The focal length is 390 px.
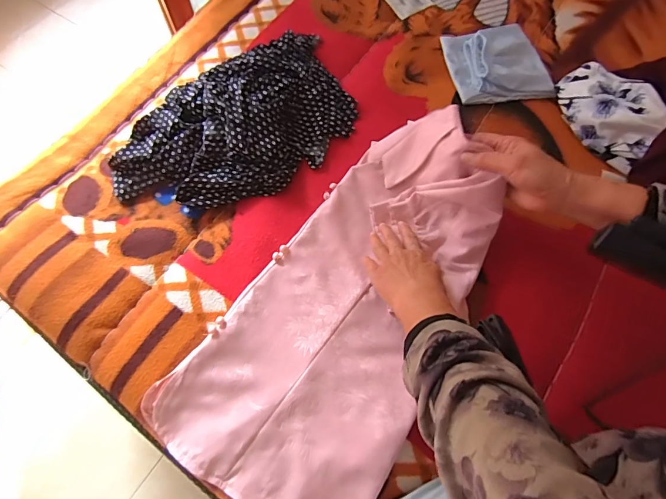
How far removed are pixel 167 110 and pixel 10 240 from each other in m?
0.284

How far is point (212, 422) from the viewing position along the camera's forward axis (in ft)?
1.449

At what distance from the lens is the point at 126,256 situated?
0.510 m

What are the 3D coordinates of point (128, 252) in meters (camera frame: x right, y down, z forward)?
(-0.281, 0.004, 0.512)

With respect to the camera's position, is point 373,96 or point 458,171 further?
point 373,96

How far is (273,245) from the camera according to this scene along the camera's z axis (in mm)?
522

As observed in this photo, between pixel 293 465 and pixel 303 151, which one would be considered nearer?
pixel 293 465

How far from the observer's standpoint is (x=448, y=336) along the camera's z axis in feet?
1.012

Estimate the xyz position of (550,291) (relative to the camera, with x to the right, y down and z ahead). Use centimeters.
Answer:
(27.6, 5.2, 52.0)

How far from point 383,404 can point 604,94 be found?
0.529 meters

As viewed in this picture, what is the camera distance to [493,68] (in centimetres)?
60.2

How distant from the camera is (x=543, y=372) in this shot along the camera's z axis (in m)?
0.481

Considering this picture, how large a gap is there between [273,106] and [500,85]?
356 mm

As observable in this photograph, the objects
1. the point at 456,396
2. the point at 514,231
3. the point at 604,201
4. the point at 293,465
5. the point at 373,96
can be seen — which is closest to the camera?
the point at 456,396

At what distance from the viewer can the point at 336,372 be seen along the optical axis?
46.1 centimetres

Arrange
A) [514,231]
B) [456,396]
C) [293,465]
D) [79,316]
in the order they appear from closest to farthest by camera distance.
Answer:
[456,396] < [293,465] < [79,316] < [514,231]

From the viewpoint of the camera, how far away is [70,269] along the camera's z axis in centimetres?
49.4

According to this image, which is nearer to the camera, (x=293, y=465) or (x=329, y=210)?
(x=293, y=465)

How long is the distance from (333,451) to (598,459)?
9.31 inches

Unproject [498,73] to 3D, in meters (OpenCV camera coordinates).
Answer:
(0.256, -0.275, 0.601)

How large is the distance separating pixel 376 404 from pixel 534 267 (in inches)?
10.82

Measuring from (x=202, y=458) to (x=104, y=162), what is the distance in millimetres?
434

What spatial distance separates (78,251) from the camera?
504 mm
